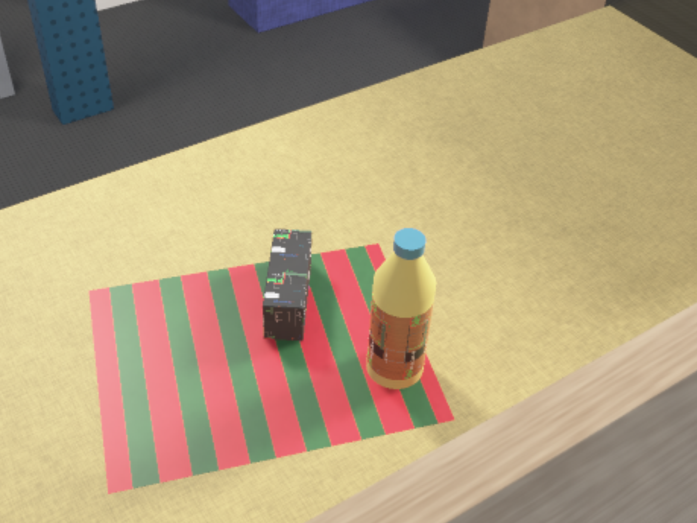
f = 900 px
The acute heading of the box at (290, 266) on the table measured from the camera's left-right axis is 87 deg.
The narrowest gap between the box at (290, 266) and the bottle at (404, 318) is 0.07m.
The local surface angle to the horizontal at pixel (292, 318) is 90 deg.
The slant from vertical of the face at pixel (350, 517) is 90 deg.
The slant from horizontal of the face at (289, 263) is 0 deg.
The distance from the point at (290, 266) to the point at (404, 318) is 0.18m.
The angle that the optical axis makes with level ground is 45 deg.
